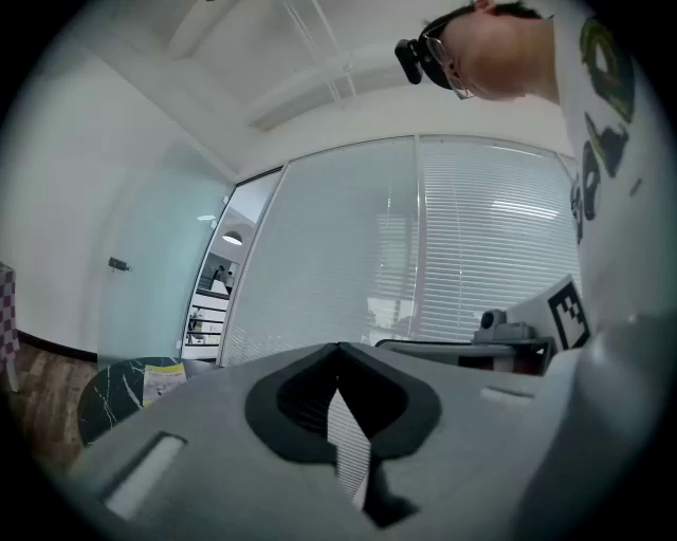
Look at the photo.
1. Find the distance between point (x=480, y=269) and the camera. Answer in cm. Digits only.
53.3
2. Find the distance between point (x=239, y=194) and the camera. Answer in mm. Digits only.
1812
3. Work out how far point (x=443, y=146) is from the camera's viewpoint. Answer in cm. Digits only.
75.6
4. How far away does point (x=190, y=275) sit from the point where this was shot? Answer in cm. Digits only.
136.0
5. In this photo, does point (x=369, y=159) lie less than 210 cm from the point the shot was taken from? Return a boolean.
true
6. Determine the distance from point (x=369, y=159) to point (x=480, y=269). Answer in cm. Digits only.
92.1
